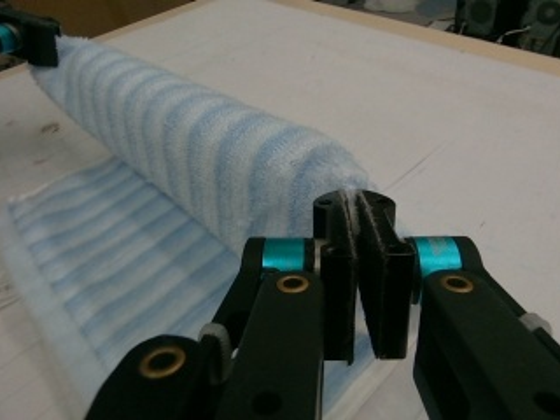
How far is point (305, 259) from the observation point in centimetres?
8.0

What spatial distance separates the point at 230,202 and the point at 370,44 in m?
0.307

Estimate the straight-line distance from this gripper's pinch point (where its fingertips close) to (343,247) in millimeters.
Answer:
33

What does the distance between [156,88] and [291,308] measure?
0.175 meters

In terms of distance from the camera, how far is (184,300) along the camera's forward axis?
208mm

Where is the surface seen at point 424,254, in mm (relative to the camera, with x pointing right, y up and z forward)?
(31, -9, 78)

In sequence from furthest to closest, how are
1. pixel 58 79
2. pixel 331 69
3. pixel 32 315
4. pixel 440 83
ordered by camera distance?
1. pixel 331 69
2. pixel 440 83
3. pixel 58 79
4. pixel 32 315

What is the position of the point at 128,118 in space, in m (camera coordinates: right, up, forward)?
(-0.080, 0.049, 0.211)

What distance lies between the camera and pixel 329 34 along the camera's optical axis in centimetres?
43.4

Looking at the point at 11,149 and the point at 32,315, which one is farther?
the point at 11,149

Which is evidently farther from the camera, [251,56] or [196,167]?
[251,56]

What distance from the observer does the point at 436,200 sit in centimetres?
22.7

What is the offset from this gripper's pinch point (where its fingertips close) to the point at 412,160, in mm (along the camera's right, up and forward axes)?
(74, 41, 146)

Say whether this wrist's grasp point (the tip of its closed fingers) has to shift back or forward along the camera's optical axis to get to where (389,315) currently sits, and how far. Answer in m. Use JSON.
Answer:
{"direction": "back", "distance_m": 0.036}

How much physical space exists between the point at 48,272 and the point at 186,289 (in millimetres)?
92

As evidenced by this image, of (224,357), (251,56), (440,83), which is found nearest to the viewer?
(224,357)

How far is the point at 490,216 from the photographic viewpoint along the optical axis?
21.1 centimetres

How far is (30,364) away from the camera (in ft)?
0.648

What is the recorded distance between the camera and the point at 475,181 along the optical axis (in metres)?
0.233

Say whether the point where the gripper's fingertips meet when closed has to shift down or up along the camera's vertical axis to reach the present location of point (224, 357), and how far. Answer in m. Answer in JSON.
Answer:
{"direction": "down", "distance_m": 0.017}

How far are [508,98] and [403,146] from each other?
0.345 feet

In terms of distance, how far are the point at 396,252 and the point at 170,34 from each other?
521mm

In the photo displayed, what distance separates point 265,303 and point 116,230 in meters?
0.220

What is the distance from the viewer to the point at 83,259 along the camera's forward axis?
242 millimetres

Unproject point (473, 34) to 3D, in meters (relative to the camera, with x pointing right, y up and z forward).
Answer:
(0.790, 0.719, 1.484)

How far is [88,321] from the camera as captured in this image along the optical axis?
210 millimetres

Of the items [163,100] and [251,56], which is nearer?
[163,100]
